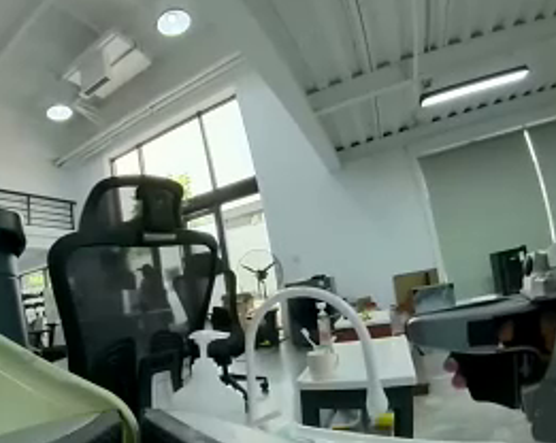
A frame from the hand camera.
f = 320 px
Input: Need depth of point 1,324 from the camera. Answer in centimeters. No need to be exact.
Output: 39 cm
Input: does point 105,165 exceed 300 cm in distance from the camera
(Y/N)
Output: Y
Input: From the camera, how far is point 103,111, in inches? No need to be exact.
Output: 247 in
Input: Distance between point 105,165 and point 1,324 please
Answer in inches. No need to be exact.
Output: 294 in
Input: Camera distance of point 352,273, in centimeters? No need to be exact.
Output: 515 cm
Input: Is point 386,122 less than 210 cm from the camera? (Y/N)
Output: N
